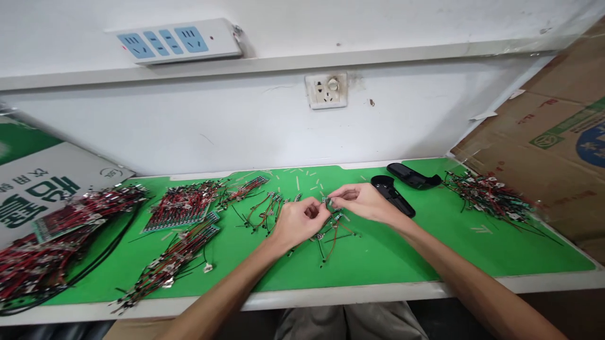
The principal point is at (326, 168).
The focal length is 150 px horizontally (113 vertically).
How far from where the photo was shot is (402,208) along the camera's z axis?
31.8 centimetres

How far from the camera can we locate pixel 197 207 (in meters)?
0.366

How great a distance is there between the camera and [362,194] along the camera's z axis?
10.62 inches

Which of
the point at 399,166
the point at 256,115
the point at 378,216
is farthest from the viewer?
the point at 399,166

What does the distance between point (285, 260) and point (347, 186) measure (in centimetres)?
21.0

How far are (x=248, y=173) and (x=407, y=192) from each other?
0.472 m

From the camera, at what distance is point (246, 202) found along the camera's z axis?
1.249 ft

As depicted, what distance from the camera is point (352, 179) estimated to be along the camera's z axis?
43.5 cm

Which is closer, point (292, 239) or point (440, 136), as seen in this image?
point (292, 239)

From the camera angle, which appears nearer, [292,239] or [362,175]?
[292,239]

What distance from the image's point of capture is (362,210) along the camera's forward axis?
250 millimetres

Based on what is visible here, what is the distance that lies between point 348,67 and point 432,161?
1.691 feet

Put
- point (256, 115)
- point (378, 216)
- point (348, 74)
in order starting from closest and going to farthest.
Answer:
point (378, 216), point (348, 74), point (256, 115)

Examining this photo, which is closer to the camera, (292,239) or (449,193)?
(292,239)

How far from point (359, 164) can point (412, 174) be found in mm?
152

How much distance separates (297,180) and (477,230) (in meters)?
0.425

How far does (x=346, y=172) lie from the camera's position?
1.496 ft

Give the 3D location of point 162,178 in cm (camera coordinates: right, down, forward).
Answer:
(-53.6, 4.3, 48.8)

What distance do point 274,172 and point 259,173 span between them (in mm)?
46

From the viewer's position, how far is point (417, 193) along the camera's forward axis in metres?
0.382

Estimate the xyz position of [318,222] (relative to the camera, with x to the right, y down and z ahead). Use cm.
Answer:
(-1.3, 12.3, 25.8)

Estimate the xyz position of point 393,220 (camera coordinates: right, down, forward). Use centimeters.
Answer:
(10.7, 10.7, 23.5)

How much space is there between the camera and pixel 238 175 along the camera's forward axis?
0.473 meters
